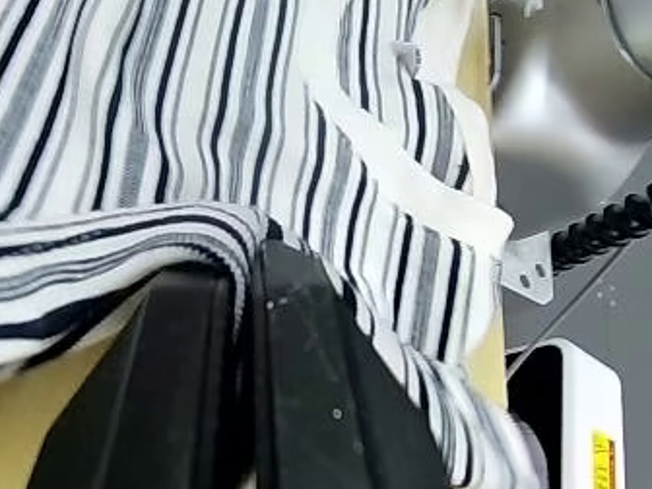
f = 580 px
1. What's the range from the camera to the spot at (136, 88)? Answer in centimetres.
15.4 cm
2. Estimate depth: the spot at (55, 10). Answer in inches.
5.9 in
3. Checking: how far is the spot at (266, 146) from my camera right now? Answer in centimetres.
17.7 cm
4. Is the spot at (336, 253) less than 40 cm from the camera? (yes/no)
yes
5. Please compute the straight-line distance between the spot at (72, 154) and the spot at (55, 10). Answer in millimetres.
46 mm
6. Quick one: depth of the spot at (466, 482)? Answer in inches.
5.8 in
